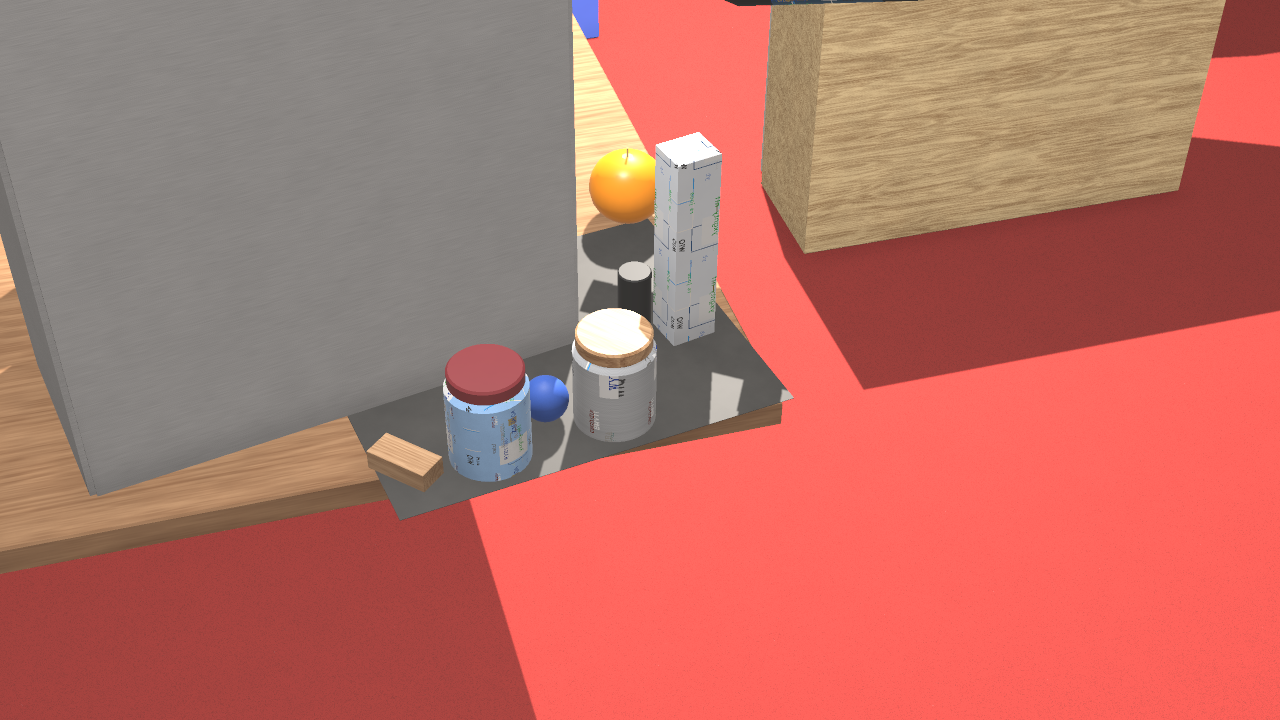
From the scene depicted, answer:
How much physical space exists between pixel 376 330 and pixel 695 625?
2.662 ft

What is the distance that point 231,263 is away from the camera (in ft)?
4.598

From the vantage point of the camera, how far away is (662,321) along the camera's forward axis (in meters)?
1.643

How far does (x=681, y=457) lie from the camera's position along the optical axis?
2.415 meters

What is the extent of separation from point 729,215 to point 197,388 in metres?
1.538

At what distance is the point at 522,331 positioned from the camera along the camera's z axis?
1601 mm

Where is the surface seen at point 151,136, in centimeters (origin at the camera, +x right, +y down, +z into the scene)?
(-37.3, -17.1, 130.0)

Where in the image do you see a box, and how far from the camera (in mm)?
(686, 237), 1561 mm

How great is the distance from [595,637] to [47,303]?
995mm

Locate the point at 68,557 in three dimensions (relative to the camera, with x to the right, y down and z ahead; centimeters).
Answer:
(-48.7, 16.8, 145.2)

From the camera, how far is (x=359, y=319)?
1499 millimetres

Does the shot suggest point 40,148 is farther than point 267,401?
No

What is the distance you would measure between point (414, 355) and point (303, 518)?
832 mm

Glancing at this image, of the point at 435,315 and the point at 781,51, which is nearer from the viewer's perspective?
the point at 435,315

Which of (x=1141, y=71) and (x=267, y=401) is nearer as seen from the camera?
(x=267, y=401)

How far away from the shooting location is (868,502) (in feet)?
7.701

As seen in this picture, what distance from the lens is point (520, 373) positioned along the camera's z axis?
1.443 meters

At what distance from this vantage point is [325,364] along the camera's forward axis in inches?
59.46
